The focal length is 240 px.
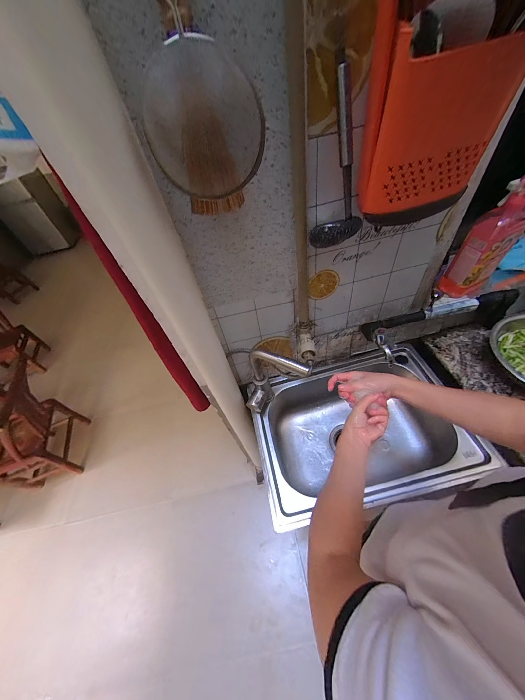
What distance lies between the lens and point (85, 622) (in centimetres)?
97.8

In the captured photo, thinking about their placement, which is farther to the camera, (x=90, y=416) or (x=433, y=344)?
(x=90, y=416)

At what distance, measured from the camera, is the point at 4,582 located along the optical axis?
103.6cm

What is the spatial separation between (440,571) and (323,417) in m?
0.67

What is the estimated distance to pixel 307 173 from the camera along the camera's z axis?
0.37m

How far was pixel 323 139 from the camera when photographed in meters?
0.35

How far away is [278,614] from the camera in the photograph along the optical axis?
3.042 ft

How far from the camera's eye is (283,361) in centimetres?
52.1

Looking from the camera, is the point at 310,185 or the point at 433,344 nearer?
the point at 310,185

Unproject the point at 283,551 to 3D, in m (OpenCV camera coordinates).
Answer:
(0.093, 0.875, 1.052)

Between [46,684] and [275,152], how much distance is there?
5.826 ft

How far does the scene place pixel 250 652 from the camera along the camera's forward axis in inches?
34.57

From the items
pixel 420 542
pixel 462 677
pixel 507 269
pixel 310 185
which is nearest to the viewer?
pixel 462 677

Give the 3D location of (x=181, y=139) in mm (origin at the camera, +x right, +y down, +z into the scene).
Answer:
(-97, -252, 291)

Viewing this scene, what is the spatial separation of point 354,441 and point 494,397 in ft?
0.74

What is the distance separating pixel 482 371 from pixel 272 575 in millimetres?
1086

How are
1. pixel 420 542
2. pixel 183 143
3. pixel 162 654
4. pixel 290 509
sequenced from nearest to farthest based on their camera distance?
pixel 420 542
pixel 183 143
pixel 290 509
pixel 162 654

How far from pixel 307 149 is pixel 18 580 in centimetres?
182.4

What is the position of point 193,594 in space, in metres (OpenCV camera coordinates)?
(-0.281, 0.992, 0.985)

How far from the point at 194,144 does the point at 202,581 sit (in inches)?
55.74

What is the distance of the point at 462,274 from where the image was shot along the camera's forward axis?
2.053ft

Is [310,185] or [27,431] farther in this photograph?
[27,431]

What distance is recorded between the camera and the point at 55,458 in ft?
3.94
